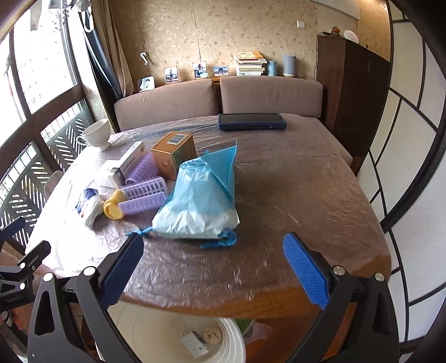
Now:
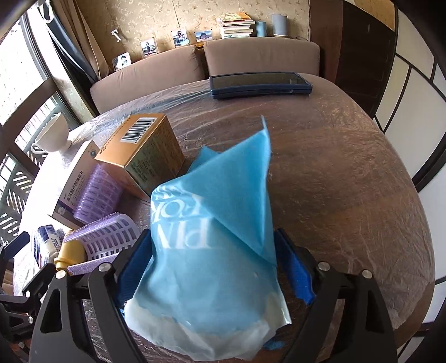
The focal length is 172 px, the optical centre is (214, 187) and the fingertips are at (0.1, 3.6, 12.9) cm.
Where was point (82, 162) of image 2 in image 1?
[135, 152]
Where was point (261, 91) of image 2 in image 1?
[249, 126]
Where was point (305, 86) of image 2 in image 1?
[281, 123]
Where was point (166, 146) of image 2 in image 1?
[190, 149]
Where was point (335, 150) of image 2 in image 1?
[289, 162]
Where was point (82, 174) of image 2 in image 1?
[134, 159]
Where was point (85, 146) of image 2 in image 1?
[138, 143]
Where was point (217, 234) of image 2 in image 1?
[211, 177]
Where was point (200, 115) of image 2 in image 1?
[210, 139]
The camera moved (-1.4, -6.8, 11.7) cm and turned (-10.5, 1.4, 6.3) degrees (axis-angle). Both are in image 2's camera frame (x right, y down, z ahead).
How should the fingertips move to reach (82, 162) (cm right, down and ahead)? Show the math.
Same point in image 1: (135, 152)
Lens distortion: too large to triangulate
Estimated depth ≈ 13.9 cm
Right of the camera ≈ -13.8 cm
Down from the camera ≈ -2.6 cm
Offset = (right, down, depth) - fingertips = (-13.8, -2.6, 13.9) - (0.1, 3.6, 12.9) = (-13.9, -6.2, 1.0) cm
Between the fingers? no
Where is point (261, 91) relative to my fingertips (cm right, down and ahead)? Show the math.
Same point in image 1: (249, 126)
Lens distortion: too large to triangulate
Estimated depth ≈ 21.1 cm
Right of the camera ≈ 6.6 cm
Down from the camera ≈ -13.7 cm
Offset = (right, down, depth) - fingertips = (6.6, -13.7, 21.1) - (0.1, 3.6, 12.9) = (6.5, -17.3, 8.2) cm
Between the fingers? no
